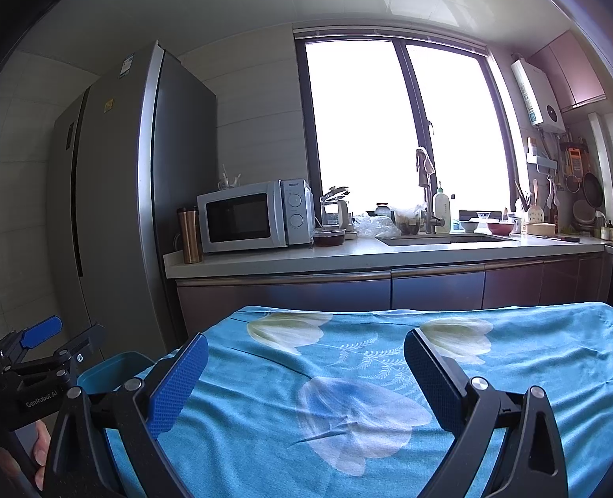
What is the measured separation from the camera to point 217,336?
15.69 inches

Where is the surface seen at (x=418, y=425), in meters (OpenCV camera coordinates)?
(0.111, 0.169, 0.170)

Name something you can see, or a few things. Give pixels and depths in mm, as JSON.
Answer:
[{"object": "blue floral cloth", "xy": [382, 388], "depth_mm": 240}]

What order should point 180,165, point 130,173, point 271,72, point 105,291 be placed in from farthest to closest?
1. point 271,72
2. point 180,165
3. point 105,291
4. point 130,173

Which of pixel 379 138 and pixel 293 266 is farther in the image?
pixel 379 138

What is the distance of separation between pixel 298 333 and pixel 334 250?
0.418 meters

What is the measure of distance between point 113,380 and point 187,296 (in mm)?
420

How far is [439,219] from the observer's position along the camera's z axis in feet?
3.487

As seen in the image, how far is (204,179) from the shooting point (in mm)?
1089

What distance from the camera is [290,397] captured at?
0.785ft

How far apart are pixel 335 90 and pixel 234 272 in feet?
4.025

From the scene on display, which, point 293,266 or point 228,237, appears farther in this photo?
point 228,237

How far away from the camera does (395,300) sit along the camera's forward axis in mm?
668

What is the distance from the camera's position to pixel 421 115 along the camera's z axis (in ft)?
3.913

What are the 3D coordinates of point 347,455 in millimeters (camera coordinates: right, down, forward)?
(36, 178, 151)

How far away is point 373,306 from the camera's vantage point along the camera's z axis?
0.680m

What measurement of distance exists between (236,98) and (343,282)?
4.005ft

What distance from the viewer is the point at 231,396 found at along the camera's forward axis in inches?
9.46
